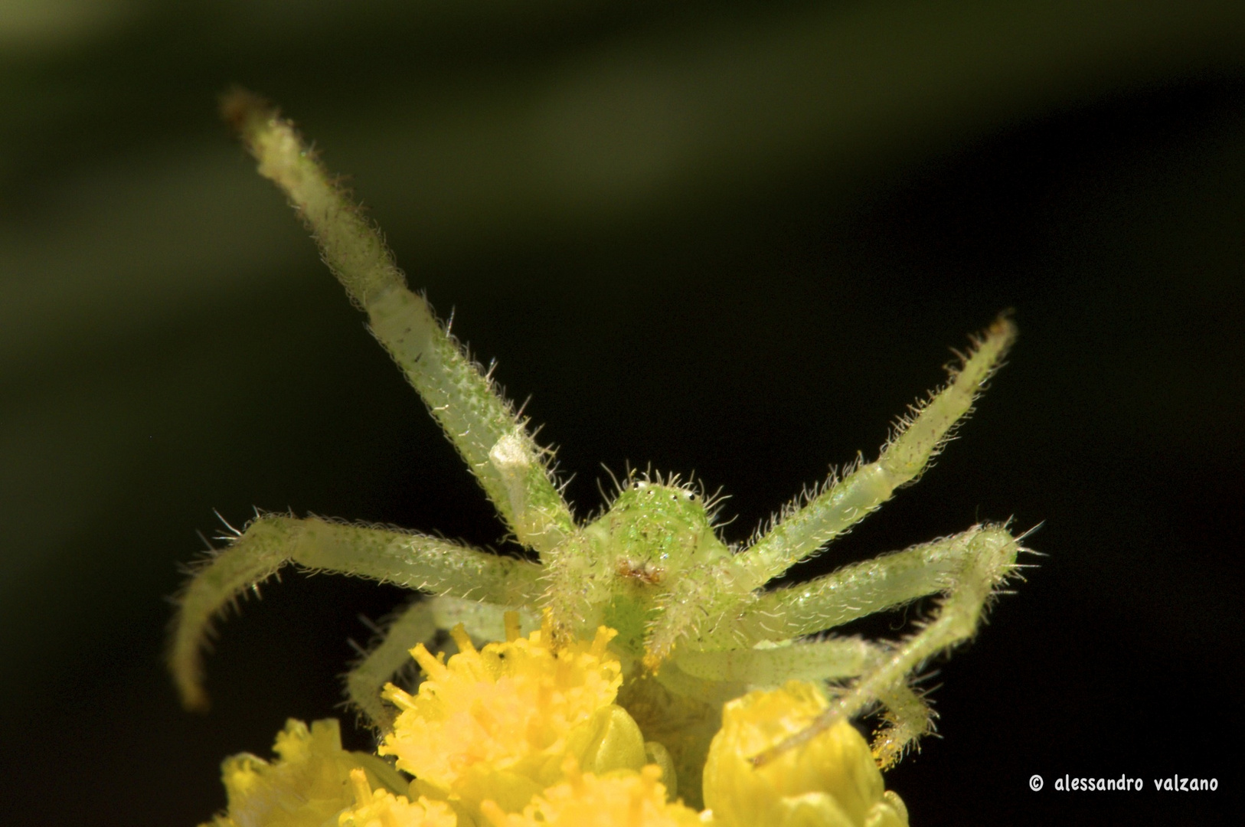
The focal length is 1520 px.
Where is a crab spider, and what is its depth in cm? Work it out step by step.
Location: (625, 546)
Edges: (252, 521), (962, 639)
Apparent size = √((962 - 252)² + (639 - 521)²) = 720 px
Actual size ≈ 1.2 cm
Distance from the camera = focal length · actual size / apparent size = 1520 · 1.2 / 720 = 2.5 cm
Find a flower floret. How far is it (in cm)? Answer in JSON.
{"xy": [512, 719], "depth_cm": 2.3}
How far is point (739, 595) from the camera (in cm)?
2.5
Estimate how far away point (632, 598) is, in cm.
2.5
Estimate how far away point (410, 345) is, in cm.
2.6
